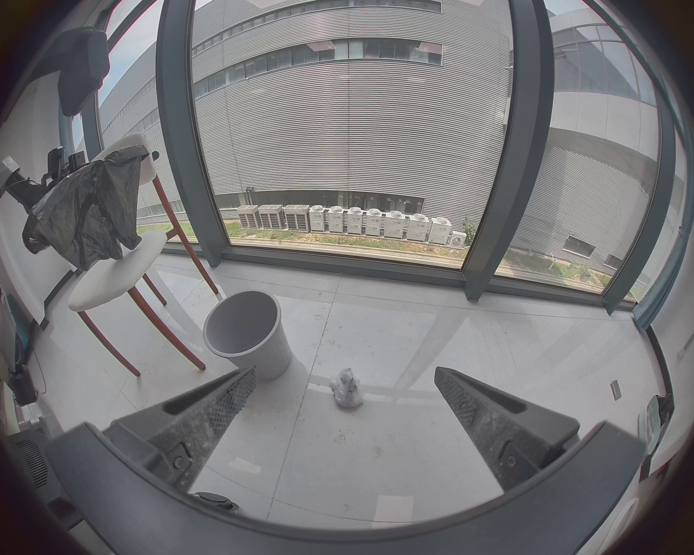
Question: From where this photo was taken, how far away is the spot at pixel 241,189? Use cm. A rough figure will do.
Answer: 82

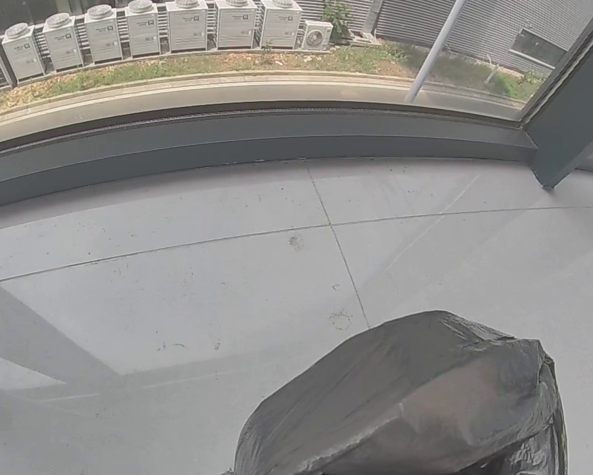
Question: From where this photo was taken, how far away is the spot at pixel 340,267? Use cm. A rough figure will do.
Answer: 49

